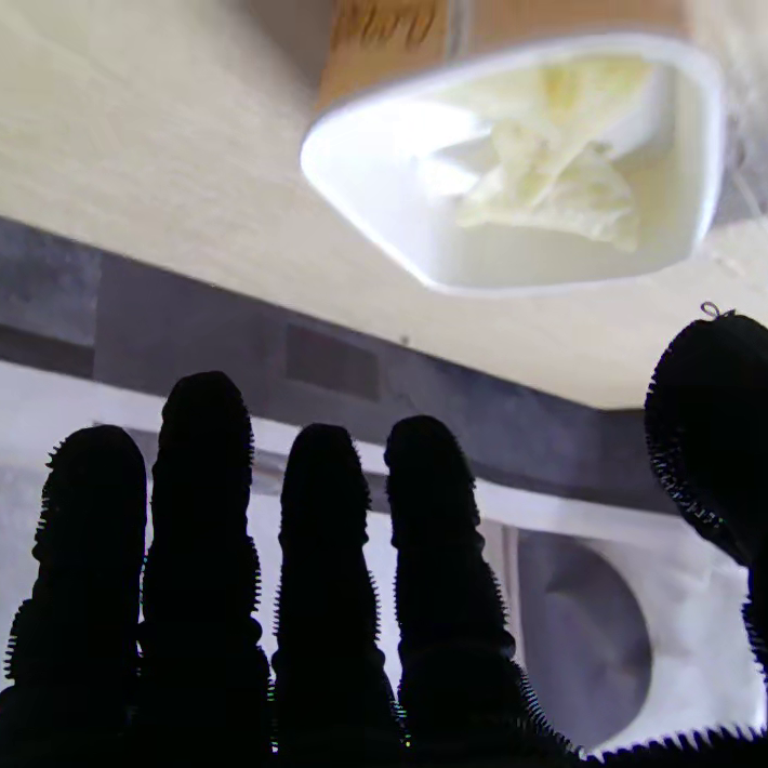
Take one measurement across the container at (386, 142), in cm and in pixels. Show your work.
True size ≈ 12.4 cm
Opposite edges: (302, 147), (723, 147)
Size in the image = 723 - 302 = 421 px
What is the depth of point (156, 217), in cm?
36.5
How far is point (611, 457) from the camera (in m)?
0.972
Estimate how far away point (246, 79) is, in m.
0.232
